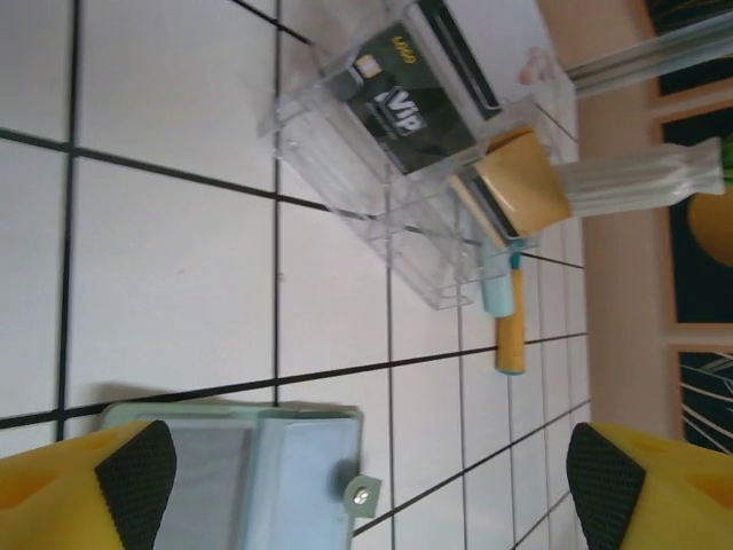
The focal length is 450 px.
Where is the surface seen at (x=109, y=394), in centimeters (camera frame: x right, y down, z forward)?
(-10.1, 4.6, 17.8)

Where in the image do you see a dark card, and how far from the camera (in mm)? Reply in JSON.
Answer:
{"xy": [401, 109], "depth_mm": 254}

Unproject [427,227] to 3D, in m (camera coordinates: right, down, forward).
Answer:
(0.050, -0.040, 0.360)

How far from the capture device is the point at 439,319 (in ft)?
1.206

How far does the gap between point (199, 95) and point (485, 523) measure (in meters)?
0.408

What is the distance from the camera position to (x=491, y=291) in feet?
1.374

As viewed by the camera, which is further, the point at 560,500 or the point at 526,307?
the point at 560,500

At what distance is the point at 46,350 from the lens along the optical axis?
163 millimetres

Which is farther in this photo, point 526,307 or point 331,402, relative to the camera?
point 526,307

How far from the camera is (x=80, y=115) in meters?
0.176

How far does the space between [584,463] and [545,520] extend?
20.49 inches

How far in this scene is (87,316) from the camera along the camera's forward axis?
173mm

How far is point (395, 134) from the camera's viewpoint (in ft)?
0.880

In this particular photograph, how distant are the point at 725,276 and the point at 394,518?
611mm

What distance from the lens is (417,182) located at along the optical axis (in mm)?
299

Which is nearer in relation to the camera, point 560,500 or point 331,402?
point 331,402

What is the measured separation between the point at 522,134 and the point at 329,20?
0.143 meters

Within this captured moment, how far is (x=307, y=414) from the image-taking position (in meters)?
0.248
